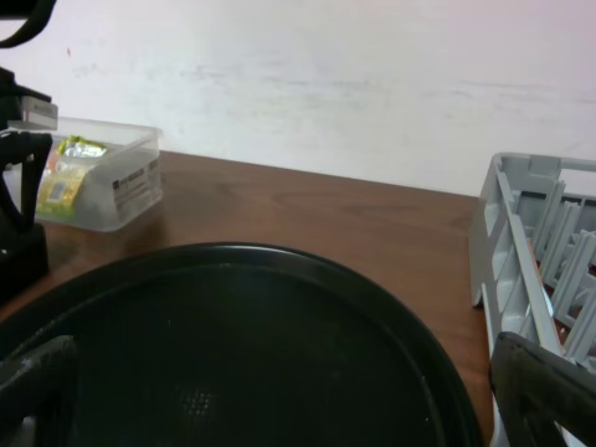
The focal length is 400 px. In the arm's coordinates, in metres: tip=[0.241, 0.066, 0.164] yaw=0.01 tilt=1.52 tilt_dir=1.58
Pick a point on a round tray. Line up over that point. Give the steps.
Round tray: at (252, 348)
Spot straight below the gripper: below the image
Offset right in the image ~ -0.031 m
Offset up in the image ~ 0.174 m
Image right, in the arm's axes = (cos(yaw), sin(yaw)) = (cos(0.01), sin(0.01)) = (1.000, 0.010)
Image up, in the arm's axes = (-sin(yaw), cos(yaw)) = (-0.010, 1.000)
Move = offset right * image right + offset up * image up = -0.031 * (1.000, 0.010) + 0.174 * (-0.010, 1.000) = (-0.033, 0.174) m
New position = tip + move = (0.241, 0.066) + (-0.033, 0.174) = (0.208, 0.240) m
Length of the move = sqrt((-0.033)**2 + 0.174**2) = 0.177 m
Lined up before the move (within 0.02 m)? 0.177 >= 0.02, so no
